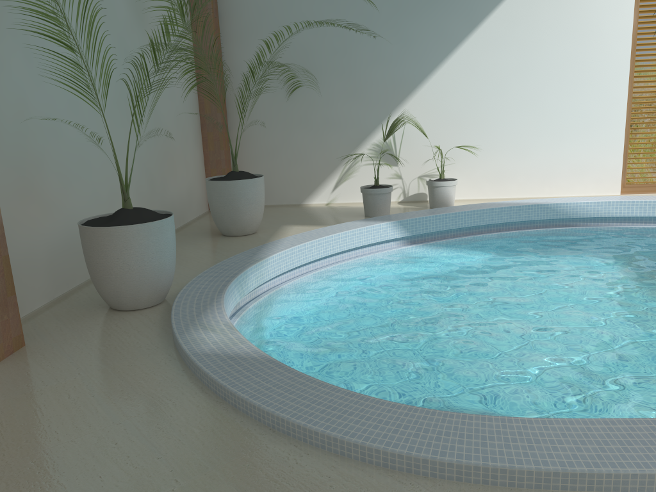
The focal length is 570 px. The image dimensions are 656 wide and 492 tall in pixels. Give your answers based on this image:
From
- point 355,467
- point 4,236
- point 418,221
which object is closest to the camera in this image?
point 355,467

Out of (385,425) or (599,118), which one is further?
(599,118)

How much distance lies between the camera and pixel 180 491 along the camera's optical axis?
209 centimetres

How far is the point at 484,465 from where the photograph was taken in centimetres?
203

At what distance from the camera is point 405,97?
305 inches

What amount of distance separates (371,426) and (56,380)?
1.78 meters

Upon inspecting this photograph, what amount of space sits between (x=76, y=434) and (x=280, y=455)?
3.11 feet

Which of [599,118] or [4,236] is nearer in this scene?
[4,236]

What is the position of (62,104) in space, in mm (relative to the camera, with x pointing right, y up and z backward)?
(-2112, 1124, -4519)

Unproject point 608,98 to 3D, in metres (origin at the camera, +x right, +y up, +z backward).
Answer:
(3.71, 1.95, -7.50)

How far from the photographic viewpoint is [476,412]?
9.87 ft

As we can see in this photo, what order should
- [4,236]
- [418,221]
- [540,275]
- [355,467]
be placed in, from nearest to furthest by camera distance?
[355,467], [4,236], [540,275], [418,221]

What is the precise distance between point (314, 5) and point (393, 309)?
483cm

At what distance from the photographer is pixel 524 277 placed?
5265 millimetres

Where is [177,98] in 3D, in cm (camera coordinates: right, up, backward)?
(-185, 181, -699)

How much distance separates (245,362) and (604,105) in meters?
6.61

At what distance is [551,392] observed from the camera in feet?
10.4

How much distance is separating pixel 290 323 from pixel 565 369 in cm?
199

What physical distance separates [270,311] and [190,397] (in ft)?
6.36

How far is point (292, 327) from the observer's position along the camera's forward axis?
4.31 meters

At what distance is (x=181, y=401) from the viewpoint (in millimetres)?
2744

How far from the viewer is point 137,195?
582 cm

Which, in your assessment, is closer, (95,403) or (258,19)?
(95,403)
